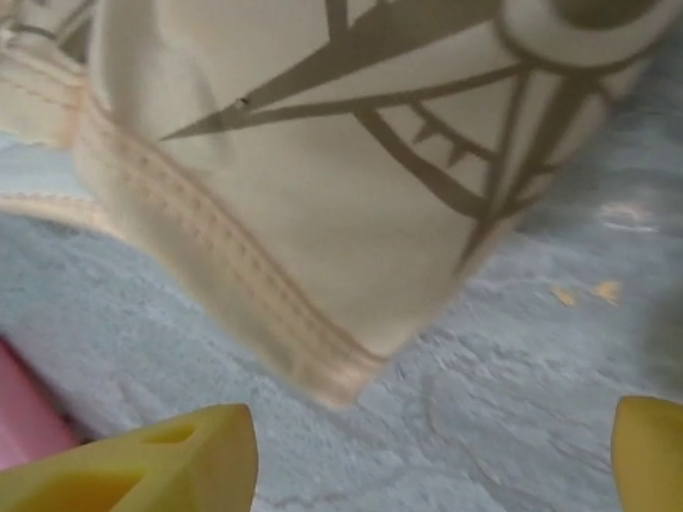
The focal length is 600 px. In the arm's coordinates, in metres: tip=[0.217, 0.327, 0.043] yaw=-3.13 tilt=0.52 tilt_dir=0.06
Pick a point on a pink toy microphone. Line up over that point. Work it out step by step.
Pink toy microphone: pixel (0, 402)
Spot straight below the gripper: (496, 342)
Gap right in the image ~ -0.183 m
Gap up in the image ~ -0.083 m
Image right, in the arm's axes = (cos(yaw), sin(yaw)) = (cos(-3.13), sin(-3.13)) = (-1.000, -0.012)
Image up, in the arm's axes = (-sin(yaw), cos(yaw)) = (0.012, -1.000)
Move = gap right * image right + gap up * image up = -0.183 * (-1.000, -0.012) + (-0.083) * (0.012, -1.000) = (0.182, 0.085) m
Goal = tip + move = (0.217, 0.327) + (0.182, 0.085) = (0.399, 0.412) m
Distance to move = sqrt(0.182**2 + 0.085**2) = 0.201 m
Lined up already (within 0.02 m)? 0.201 >= 0.02, so no
